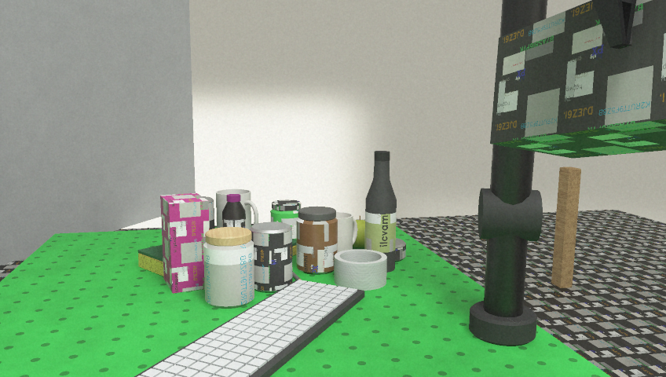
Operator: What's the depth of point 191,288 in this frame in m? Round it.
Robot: That's 0.97 meters.
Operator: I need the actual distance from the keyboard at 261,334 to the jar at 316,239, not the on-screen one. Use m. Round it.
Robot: Around 0.31 meters, point to point.
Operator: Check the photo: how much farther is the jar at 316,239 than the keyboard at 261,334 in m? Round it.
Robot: I'd say 0.29 meters.
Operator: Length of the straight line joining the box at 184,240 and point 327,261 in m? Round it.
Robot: That's roughly 0.27 meters.
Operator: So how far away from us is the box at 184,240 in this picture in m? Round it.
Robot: It's roughly 0.95 meters from the lens.
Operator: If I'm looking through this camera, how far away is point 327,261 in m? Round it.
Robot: 1.06 meters, roughly.
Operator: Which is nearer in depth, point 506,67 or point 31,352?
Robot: The nearer one is point 506,67.
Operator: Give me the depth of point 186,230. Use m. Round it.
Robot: It's 0.95 meters away.
